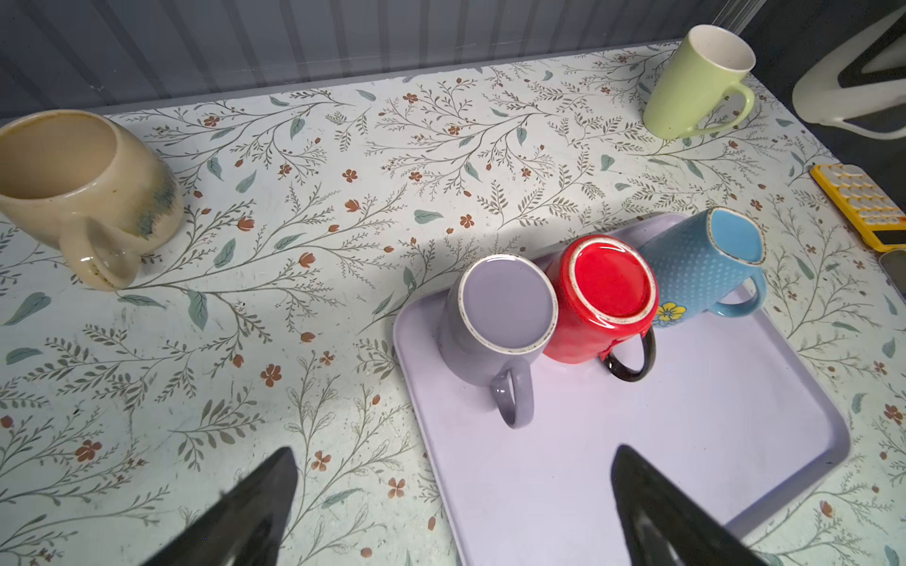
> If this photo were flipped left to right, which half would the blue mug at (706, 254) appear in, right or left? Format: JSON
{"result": "left"}
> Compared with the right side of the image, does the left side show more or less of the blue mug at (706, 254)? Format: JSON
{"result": "less"}
